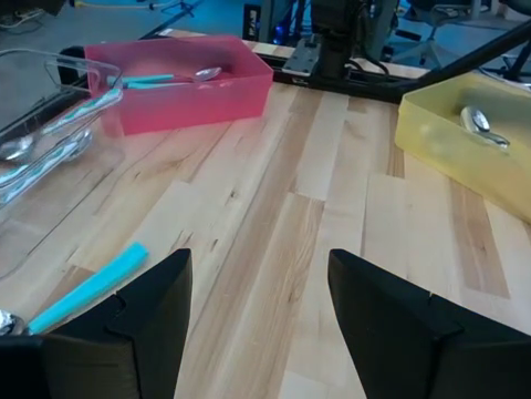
### After flipping this image so top swaps with bottom, is the teal handle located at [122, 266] on the right or left?
Left

### If the gripper's lateral error is its position minus the teal handle's, with leftward positive in the camera view, is that error negative or positive?
Negative

